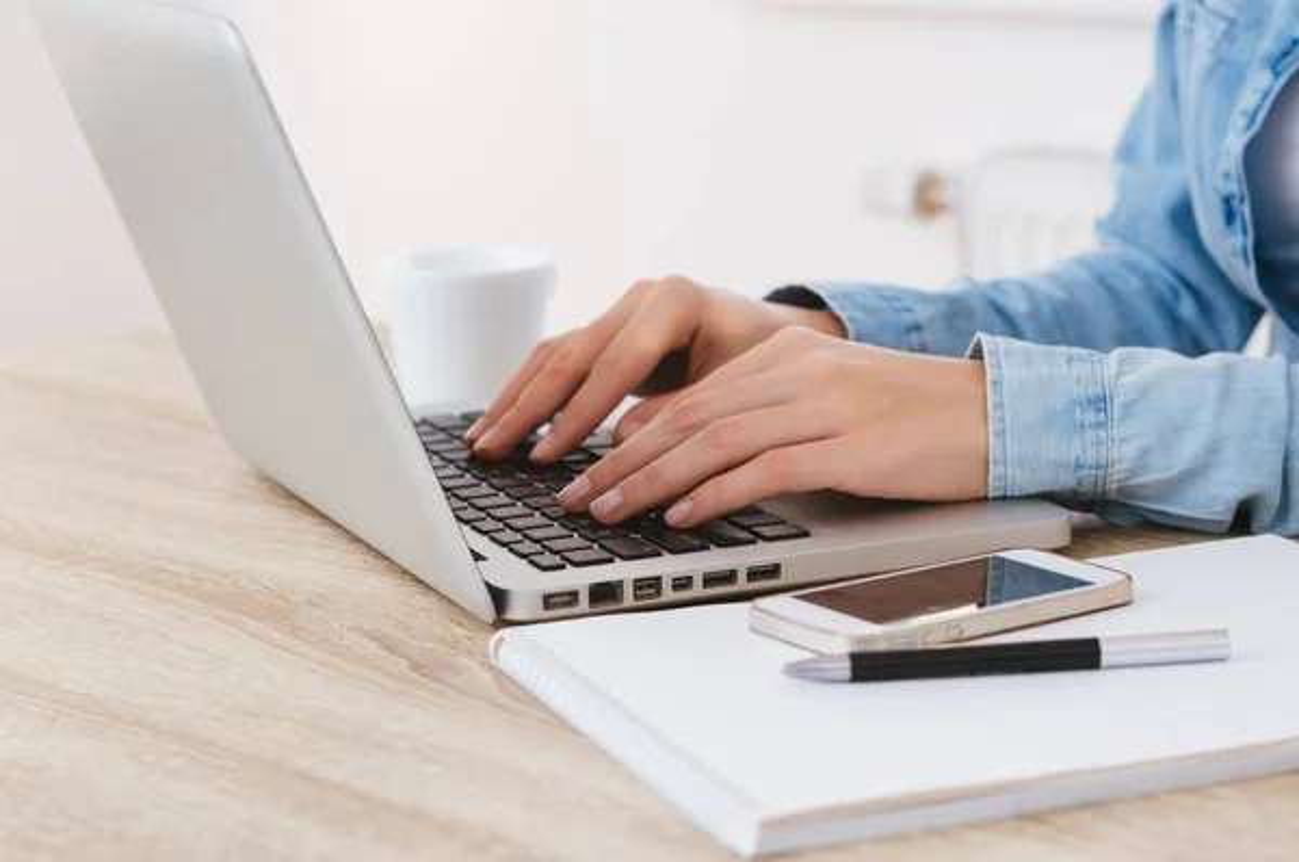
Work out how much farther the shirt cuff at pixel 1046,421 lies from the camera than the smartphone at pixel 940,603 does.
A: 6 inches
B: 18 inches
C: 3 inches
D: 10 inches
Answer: A
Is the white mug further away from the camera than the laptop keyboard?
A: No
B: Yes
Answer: B
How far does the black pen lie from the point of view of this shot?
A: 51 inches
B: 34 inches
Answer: B
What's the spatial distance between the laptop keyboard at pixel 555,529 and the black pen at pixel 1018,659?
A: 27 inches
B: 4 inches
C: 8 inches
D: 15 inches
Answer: C
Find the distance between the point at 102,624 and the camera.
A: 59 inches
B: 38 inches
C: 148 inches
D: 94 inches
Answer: B
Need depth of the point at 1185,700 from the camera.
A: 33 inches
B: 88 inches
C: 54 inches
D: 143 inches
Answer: A
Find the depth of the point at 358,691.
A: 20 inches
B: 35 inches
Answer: B
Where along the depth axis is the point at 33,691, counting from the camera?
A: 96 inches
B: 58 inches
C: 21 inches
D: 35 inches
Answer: D
